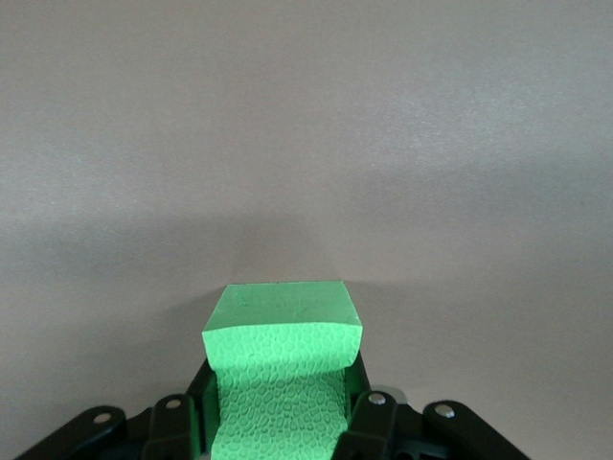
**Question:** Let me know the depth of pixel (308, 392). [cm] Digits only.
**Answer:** 13.5

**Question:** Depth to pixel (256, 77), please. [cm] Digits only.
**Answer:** 18.1

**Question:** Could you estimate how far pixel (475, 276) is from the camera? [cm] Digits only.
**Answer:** 19.7

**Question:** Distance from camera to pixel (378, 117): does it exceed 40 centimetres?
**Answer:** No

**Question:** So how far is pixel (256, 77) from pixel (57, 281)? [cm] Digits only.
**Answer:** 14.5

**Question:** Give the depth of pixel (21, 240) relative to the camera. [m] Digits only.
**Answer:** 0.186

